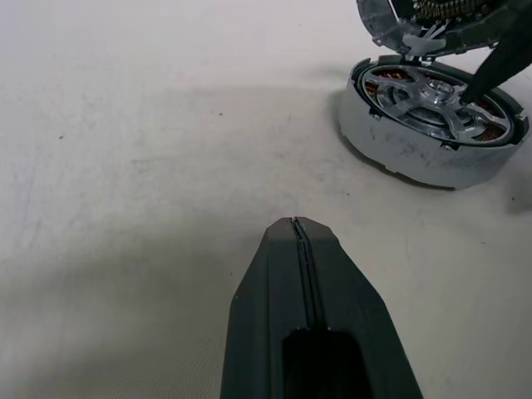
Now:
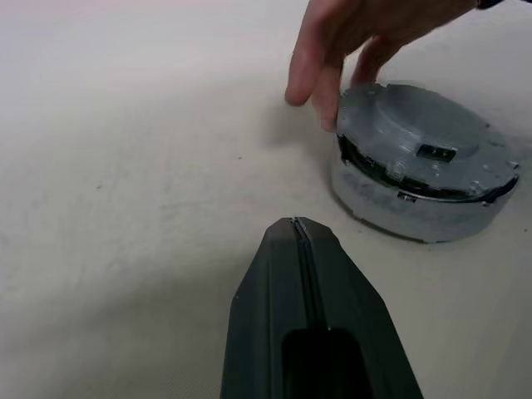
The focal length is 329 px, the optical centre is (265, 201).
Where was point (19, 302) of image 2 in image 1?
out of view
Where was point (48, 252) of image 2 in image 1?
out of view
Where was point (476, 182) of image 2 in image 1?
moved
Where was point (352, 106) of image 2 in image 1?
moved
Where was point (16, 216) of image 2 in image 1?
out of view
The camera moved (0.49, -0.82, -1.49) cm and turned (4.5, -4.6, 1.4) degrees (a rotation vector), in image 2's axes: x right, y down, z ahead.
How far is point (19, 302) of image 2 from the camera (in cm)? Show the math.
Match in image 1: out of view, so can't triangulate
Depth by eye ≈ 13.4 cm
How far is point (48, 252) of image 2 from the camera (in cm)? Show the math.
Match in image 1: out of view, so can't triangulate
Depth by eye ≈ 15.3 cm
